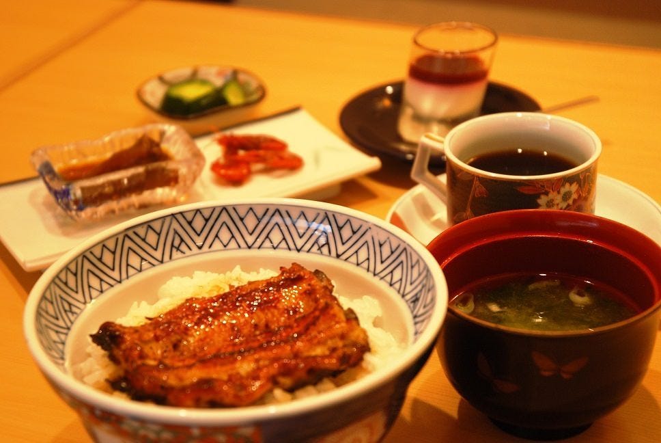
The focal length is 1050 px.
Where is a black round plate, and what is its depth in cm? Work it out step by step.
Pixel: (384, 115)
Opposite edges: (341, 126), (535, 101)
Size in pixels = sqrt((535 - 341)^2 + (126 - 101)^2) = 196 px
True size ≈ 13.1 cm
Distance from the camera = focal length * true size / size in pixels = 1050 * 13.1 / 196 = 70.2 cm
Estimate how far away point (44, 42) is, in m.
0.863
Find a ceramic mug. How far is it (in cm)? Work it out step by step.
Pixel: (512, 165)
Opposite edges: (411, 171), (597, 160)
Size in pixels = sqrt((597 - 411)^2 + (171 - 160)^2) = 186 px
True size ≈ 9.5 cm
Distance from the camera = focal length * true size / size in pixels = 1050 * 9.5 / 186 = 53.6 cm
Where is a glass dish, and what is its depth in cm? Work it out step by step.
Pixel: (120, 170)
Opposite edges: (44, 181), (203, 158)
Size in pixels = sqrt((203 - 44)^2 + (181 - 158)^2) = 161 px
True size ≈ 9.4 cm
Distance from the camera = focal length * true size / size in pixels = 1050 * 9.4 / 161 = 61.3 cm
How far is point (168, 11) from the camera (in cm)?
93.3
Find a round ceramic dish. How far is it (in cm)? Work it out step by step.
Pixel: (208, 114)
Opposite edges: (138, 98), (264, 96)
Size in pixels = sqrt((264 - 138)^2 + (98 - 96)^2) = 126 px
True size ≈ 8.8 cm
Distance from the camera = focal length * true size / size in pixels = 1050 * 8.8 / 126 = 73.3 cm
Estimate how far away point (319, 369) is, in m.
0.425
